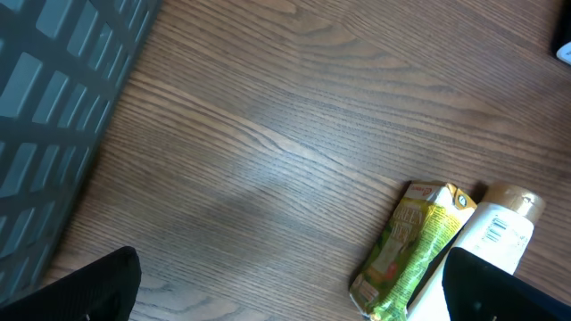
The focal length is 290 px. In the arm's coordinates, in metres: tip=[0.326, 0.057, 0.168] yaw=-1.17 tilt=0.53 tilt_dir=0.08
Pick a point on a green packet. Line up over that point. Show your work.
Green packet: pixel (434, 209)
Spot straight below the gripper: (250, 205)
Error right in the image ≈ 0.150 m
Error up in the image ≈ 0.001 m
Image right, in the arm's axes = (cos(yaw), sin(yaw)) = (cos(-1.17), sin(-1.17)) = (0.390, -0.921)
Image up, in the arm's axes = (-sin(yaw), cos(yaw)) = (0.921, 0.390)
Move = error right × image right + error up × image up = 0.150 × (0.390, -0.921) + 0.001 × (0.921, 0.390) = (0.059, -0.138) m
New position = tip + move = (0.326, 0.057) + (0.059, -0.138) = (0.385, -0.081) m
Length of the move = √(0.059² + (-0.138)²) = 0.150 m
Lined up already (within 0.02 m)? 0.150 ≥ 0.02, so no
